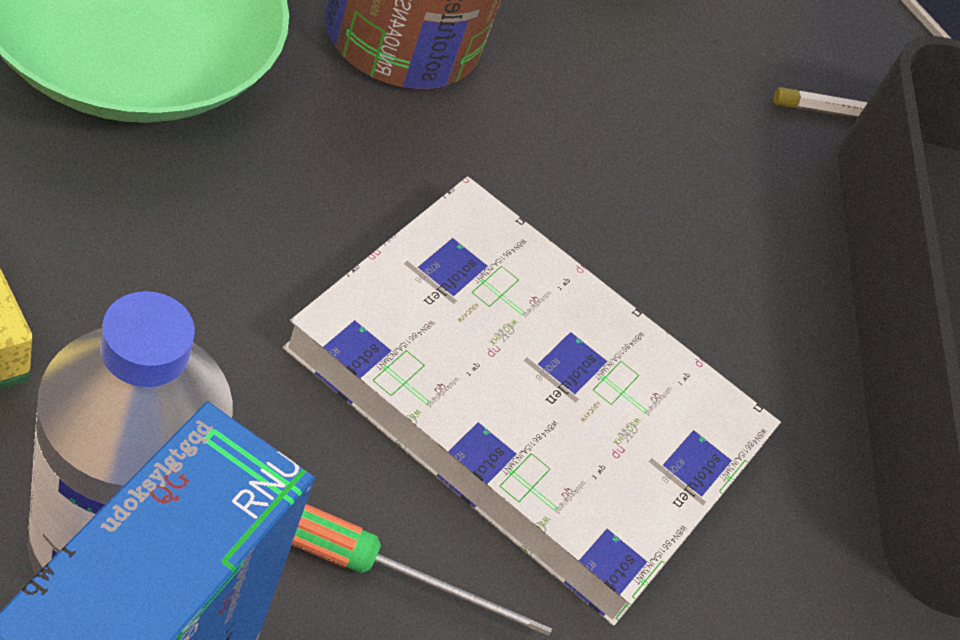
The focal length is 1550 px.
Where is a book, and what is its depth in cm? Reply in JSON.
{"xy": [533, 393], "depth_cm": 70.6}
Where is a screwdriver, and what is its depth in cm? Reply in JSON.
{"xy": [363, 553], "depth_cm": 64.3}
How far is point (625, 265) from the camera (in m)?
0.80
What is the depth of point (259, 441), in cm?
45.7
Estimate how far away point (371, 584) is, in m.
0.65
